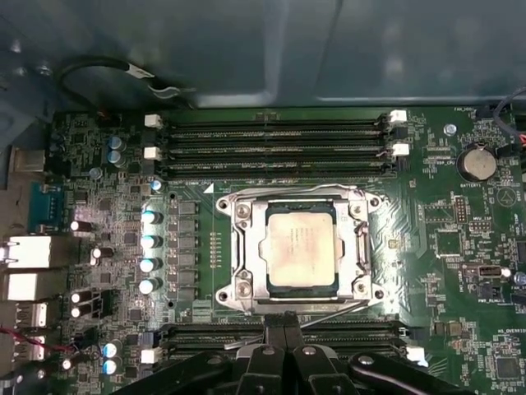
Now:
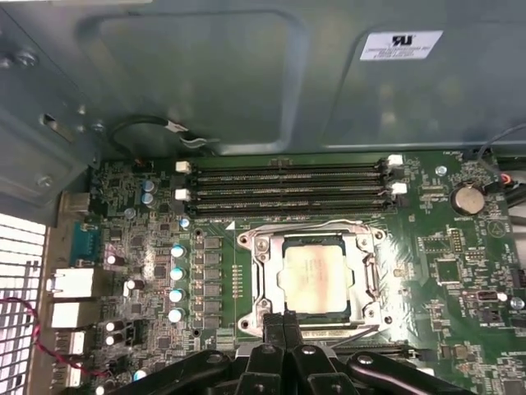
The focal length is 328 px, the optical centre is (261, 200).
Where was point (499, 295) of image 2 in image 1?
[503, 270]
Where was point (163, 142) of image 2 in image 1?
[130, 91]
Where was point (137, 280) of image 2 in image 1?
[106, 247]
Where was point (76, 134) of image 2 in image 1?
[12, 78]
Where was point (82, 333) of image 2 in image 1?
[44, 305]
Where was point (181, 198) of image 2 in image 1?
[151, 157]
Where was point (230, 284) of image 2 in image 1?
[208, 253]
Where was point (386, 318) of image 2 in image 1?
[377, 292]
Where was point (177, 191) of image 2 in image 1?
[147, 149]
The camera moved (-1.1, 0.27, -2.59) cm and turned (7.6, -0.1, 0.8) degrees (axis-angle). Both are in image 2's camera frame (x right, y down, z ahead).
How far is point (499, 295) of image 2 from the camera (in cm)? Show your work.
Match in image 1: (503, 270)
Lens distortion: small
With the camera's turn undone = (503, 270) rotated by (-7.6, 0.1, -0.8) degrees = (514, 314)
Disparity in y = 314 - 295 = 19 px
Pixels from centre = 314 - 200 = 114 px
Depth = (focal length · move down - pixels from centre · move ahead) / disparity = (328 · 0.27 - 114 · (-2.59)) / 19 = (88.56 - (-295.26)) / 19 = 383.82 / 19 = 20.2 cm
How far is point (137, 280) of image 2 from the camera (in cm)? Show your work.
Match in image 1: (106, 247)
Lens distortion: small
With the camera's turn undone = (106, 247) rotated by (-7.6, 0.1, -0.8) degrees = (103, 295)
Disparity in x = 103 - 137 = -34 px
Pixels from centre = 103 - 261 = -158 px
Depth = (focal length · move right - pixels from centre · move ahead) / disparity = (328 · (-1.1) - (-158) · (-2.59)) / (-34) = (-360.8 - 409.22) / (-34) = -770.02 / (-34) = 22.6 cm
